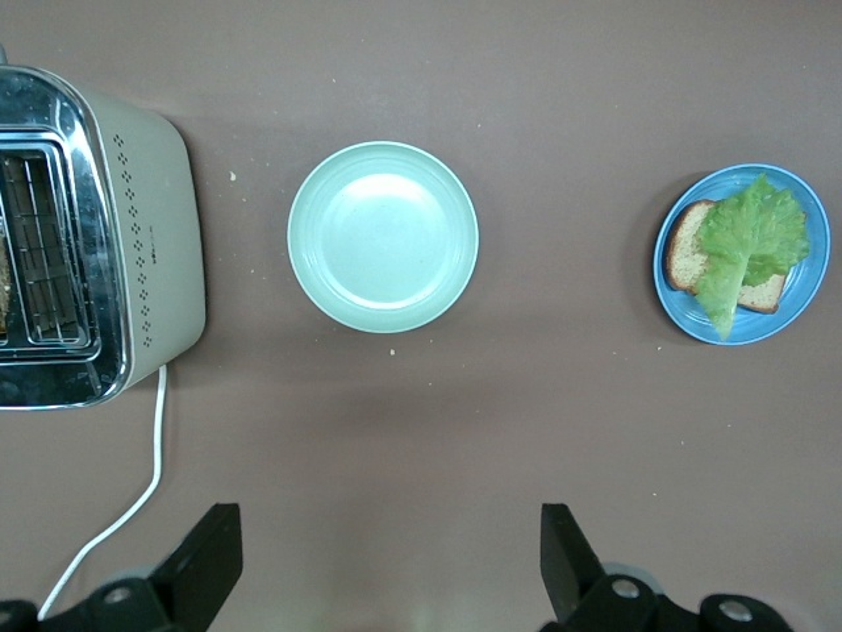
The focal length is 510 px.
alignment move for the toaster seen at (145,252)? Left by 21.6 centimeters / up by 9.6 centimeters
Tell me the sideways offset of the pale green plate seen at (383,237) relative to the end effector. Left by 3.5 centimeters
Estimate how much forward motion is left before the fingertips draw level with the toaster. 25.4 centimeters
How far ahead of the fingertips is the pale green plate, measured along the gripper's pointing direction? 39.5 centimeters
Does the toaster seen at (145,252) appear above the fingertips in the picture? Yes
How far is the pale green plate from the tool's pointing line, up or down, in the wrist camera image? Up by 11.8 centimeters
